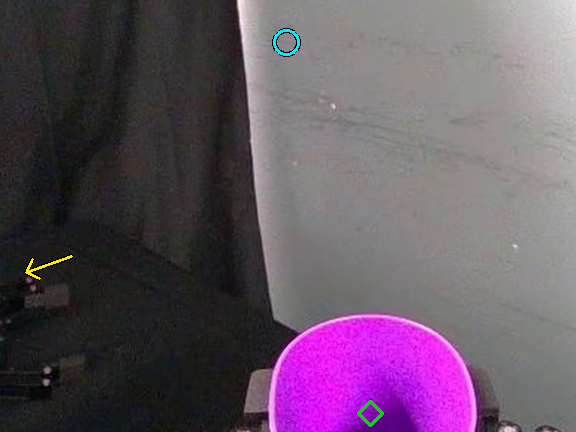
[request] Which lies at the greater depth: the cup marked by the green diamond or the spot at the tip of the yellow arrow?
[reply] the spot at the tip of the yellow arrow
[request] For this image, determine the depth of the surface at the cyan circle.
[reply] approximately 93.9 centimeters
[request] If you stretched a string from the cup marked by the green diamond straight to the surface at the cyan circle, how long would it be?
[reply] approximately 84.6 centimeters
